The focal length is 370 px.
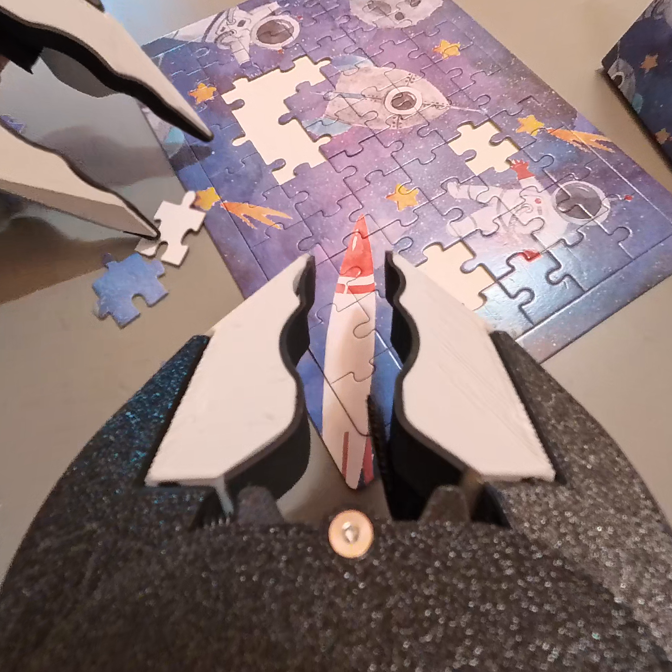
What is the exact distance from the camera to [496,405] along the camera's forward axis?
0.246 ft

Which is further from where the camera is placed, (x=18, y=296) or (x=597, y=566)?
(x=18, y=296)

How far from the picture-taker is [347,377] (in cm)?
17.2

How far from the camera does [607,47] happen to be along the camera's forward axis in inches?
8.10

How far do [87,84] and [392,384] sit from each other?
0.713ft

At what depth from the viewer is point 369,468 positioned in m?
0.162

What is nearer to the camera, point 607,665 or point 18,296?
point 607,665

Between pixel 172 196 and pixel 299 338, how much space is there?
15.0 centimetres

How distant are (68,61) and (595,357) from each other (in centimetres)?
28.1

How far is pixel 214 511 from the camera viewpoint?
6.7 cm

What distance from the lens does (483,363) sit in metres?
0.084

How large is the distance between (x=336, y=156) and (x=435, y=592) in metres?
0.205

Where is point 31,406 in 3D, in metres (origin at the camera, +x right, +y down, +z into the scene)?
(-0.137, 0.030, 0.183)

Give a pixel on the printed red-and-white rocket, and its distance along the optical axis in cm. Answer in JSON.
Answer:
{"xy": [356, 313], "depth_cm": 17.9}

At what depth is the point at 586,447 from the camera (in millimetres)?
67

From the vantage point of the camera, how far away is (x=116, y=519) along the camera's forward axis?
0.205 ft

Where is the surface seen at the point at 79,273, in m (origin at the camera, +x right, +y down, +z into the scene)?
(-0.131, -0.034, 0.198)
